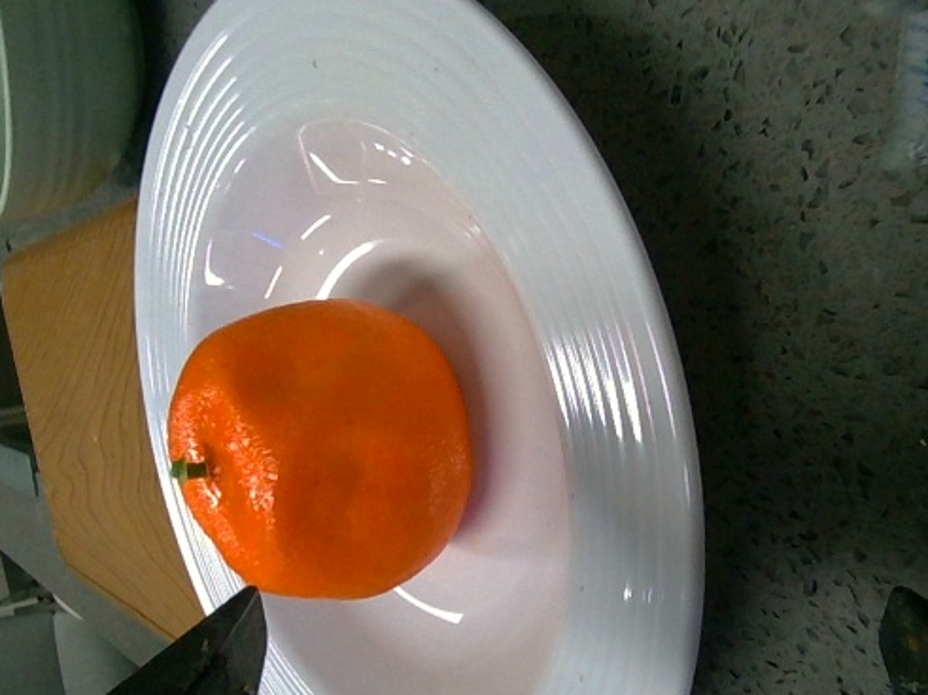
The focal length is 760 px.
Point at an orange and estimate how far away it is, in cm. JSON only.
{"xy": [320, 433], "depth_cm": 15.5}
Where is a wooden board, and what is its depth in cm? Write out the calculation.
Pixel: (68, 288)
Opposite edges: (66, 232), (127, 609)
Size in pixels = sqrt((127 - 66)^2 + (609 - 232)^2) = 382 px
Real size: about 21.2 cm
Distance from the camera = focal length * real size / size in pixels = 760 * 21.2 / 382 = 42.2 cm
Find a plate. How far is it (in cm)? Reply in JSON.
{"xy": [358, 140], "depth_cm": 17.1}
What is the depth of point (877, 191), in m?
0.115
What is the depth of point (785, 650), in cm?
14.4
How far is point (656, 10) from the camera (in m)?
0.135
